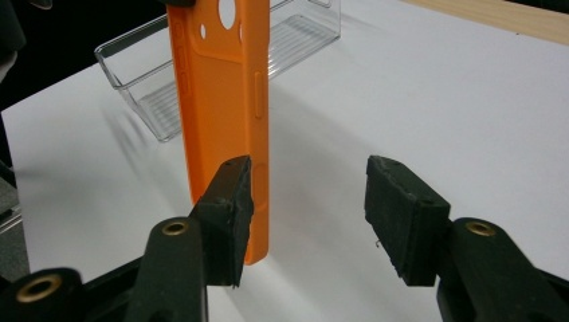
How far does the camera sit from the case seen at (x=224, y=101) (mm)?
The case seen at (x=224, y=101) has a depth from the camera of 153 mm.

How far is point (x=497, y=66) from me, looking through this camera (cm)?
The range from the camera to point (x=497, y=66) is 28.0 cm.

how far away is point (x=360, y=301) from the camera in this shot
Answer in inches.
From the lens, point (x=360, y=301) is about 7.1 in away.

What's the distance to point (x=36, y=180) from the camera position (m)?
Point (x=36, y=180) is at a depth of 0.297 m.

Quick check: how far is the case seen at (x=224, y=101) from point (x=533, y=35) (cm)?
Taking depth into account, the case seen at (x=224, y=101) and point (x=533, y=35) are 37.6 cm apart.

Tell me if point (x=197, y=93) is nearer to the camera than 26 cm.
yes

